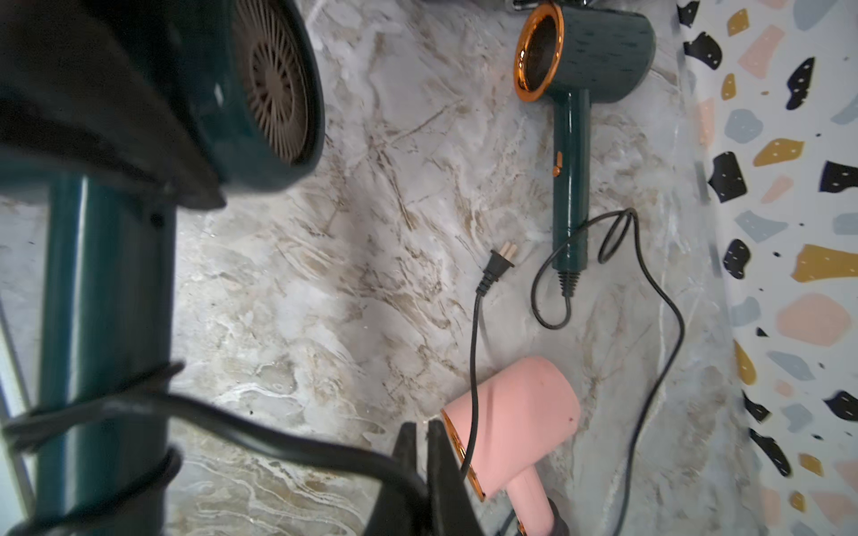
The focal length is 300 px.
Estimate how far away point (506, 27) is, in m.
0.322
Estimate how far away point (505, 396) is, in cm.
26.8
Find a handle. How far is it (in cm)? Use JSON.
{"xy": [525, 490], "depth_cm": 27.1}
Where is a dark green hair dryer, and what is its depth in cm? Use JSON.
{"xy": [585, 51], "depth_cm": 26.6}
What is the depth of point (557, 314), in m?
0.337
